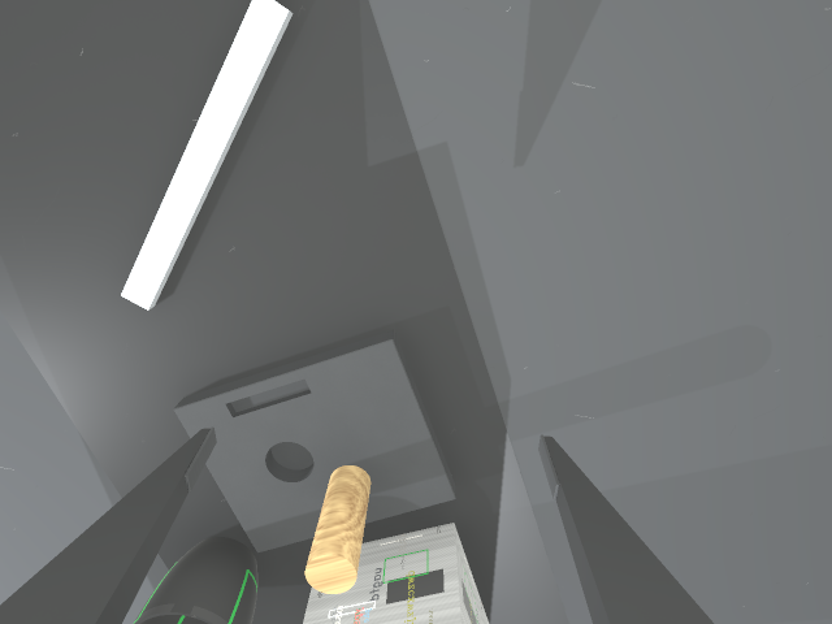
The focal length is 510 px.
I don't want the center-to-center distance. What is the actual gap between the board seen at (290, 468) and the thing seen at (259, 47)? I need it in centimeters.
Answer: 4.9
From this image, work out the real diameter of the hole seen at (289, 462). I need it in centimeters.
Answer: 2.5
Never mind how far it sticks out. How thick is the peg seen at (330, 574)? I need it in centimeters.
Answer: 2.1
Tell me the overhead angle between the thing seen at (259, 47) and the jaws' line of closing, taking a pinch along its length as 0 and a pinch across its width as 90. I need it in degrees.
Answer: 59
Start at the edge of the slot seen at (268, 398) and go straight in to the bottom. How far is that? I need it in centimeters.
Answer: 0.5
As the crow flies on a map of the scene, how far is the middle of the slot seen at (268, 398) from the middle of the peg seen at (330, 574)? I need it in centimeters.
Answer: 6.2
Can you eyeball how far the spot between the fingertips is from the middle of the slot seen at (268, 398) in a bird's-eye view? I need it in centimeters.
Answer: 6.7
